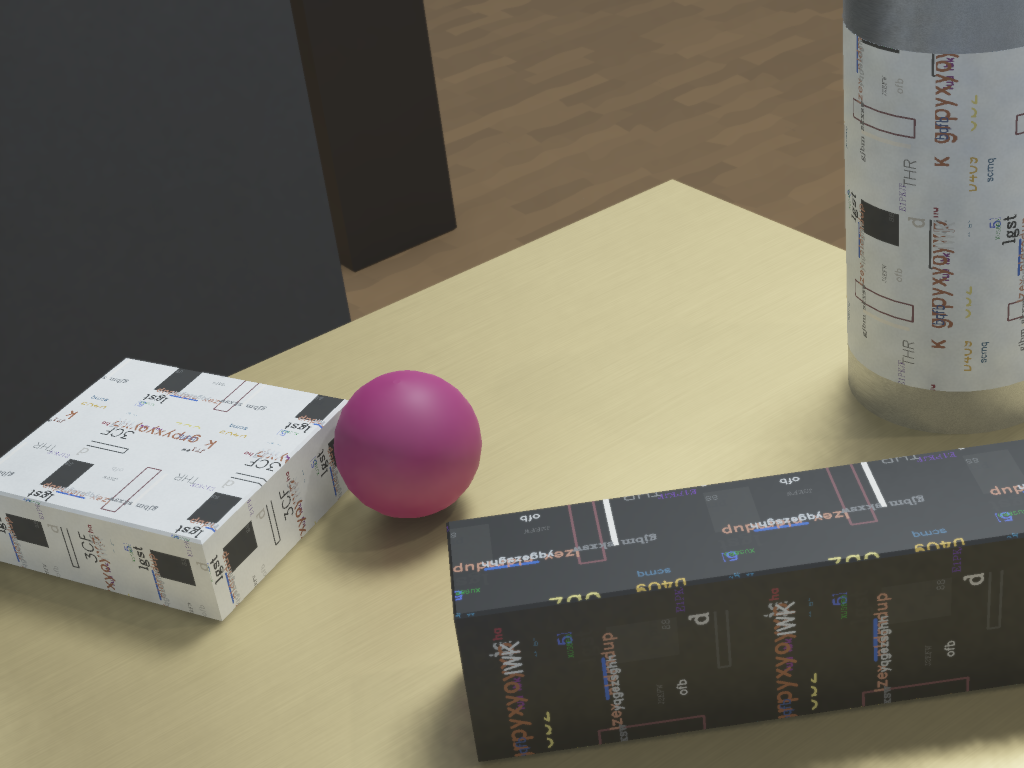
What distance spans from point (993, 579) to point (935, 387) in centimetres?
11.3

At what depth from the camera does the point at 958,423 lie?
0.493 m

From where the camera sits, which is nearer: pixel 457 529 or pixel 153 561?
pixel 457 529

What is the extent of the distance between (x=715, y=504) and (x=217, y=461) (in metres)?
0.153

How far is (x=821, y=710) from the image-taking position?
401 millimetres

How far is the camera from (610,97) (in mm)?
2495

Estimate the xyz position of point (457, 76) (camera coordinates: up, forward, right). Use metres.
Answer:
(0.485, 2.642, -0.086)

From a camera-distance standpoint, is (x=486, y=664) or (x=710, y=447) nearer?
(x=486, y=664)

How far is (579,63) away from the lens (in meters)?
2.629

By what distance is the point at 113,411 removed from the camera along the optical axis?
1.667 ft

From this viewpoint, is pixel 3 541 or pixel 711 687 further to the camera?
pixel 3 541

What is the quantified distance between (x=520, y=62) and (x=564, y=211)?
22.06 inches

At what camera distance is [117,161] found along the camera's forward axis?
88.0 centimetres

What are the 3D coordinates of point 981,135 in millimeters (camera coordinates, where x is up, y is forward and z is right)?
(66, 444, 125)

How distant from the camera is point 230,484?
0.467 m

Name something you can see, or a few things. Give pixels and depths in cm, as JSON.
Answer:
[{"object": "ball", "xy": [407, 444], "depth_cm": 46.4}]

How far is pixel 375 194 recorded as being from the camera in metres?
2.075

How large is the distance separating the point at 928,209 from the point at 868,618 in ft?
0.422
